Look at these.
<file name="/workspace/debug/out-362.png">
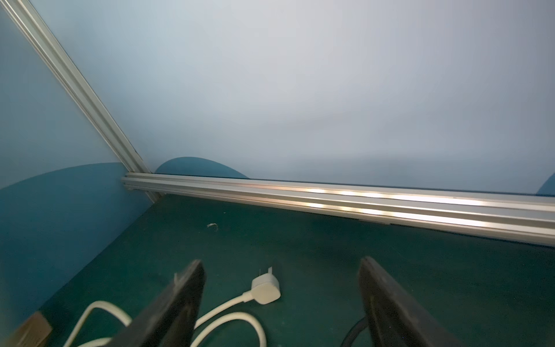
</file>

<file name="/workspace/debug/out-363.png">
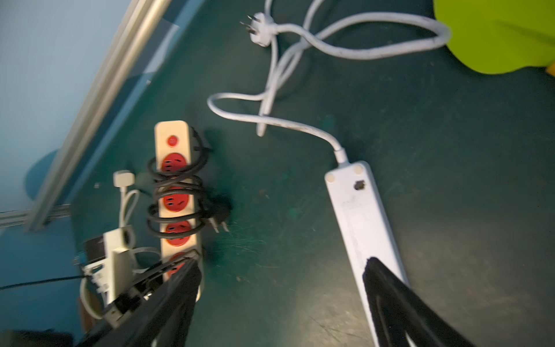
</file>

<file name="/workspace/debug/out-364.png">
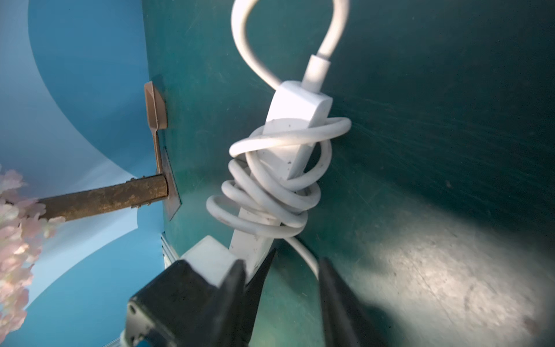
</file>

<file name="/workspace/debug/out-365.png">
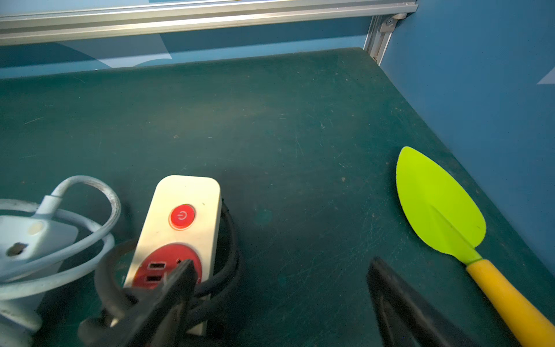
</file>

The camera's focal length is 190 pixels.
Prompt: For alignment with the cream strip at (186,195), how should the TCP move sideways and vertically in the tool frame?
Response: Left by 6.7cm and up by 0.6cm

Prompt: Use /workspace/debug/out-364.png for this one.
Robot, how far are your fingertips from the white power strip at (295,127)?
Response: Approximately 7.0cm

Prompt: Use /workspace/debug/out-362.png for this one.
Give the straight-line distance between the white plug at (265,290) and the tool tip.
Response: Approximately 20.4cm

